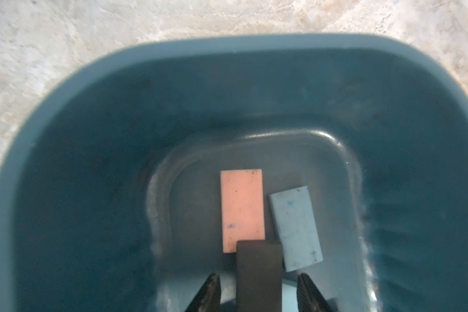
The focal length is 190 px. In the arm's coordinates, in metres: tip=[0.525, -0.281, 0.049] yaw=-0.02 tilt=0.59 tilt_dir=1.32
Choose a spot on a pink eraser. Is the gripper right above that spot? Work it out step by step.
Pink eraser: at (242, 211)
Spot straight below the gripper: (258, 275)
Offset right in the image ≈ -0.009 m
Offset up in the image ≈ 0.031 m
Image right, in the arm's axes = (cos(yaw), sin(yaw)) = (cos(-0.02), sin(-0.02)) = (1.000, -0.020)
Image up, in the arm's axes = (-sin(yaw), cos(yaw)) = (0.020, 1.000)
Move = offset right × image right + offset up × image up = -0.009 × (1.000, -0.020) + 0.031 × (0.020, 1.000) = (-0.008, 0.031) m
Target = tip + move = (0.525, -0.281) + (-0.008, 0.031) = (0.517, -0.250) m
Distance to move = √((-0.008)² + 0.031²) = 0.032 m
Lined up (within 0.02 m)? 0.032 ≥ 0.02, so no
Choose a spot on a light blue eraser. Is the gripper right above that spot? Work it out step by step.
Light blue eraser: at (296, 227)
Spot straight below the gripper: (258, 275)
Offset right in the image ≈ 0.025 m
Offset up in the image ≈ 0.021 m
Image right, in the arm's axes = (cos(yaw), sin(yaw)) = (cos(-0.02), sin(-0.02)) = (1.000, -0.020)
Image up, in the arm's axes = (-sin(yaw), cos(yaw)) = (0.020, 1.000)
Move = offset right × image right + offset up × image up = 0.025 × (1.000, -0.020) + 0.021 × (0.020, 1.000) = (0.025, 0.021) m
Target = tip + move = (0.525, -0.281) + (0.025, 0.021) = (0.550, -0.260) m
Distance to move = √(0.025² + 0.021²) = 0.033 m
Lined up (within 0.02 m)? 0.033 ≥ 0.02, so no
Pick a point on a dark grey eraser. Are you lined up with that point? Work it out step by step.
Dark grey eraser: at (259, 306)
Spot straight below the gripper: (258, 275)
Offset right in the image ≈ 0.000 m
Offset up in the image ≈ -0.015 m
Image right, in the arm's axes = (cos(yaw), sin(yaw)) = (cos(-0.02), sin(-0.02)) = (1.000, -0.020)
Image up, in the arm's axes = (-sin(yaw), cos(yaw)) = (0.020, 1.000)
Move = offset right × image right + offset up × image up = 0.000 × (1.000, -0.020) + (-0.015) × (0.020, 1.000) = (0.000, -0.015) m
Target = tip + move = (0.525, -0.281) + (0.000, -0.015) = (0.525, -0.296) m
Distance to move = √(0.000² + (-0.015)²) = 0.015 m
Lined up (within 0.02 m)? 0.015 < 0.02, so yes
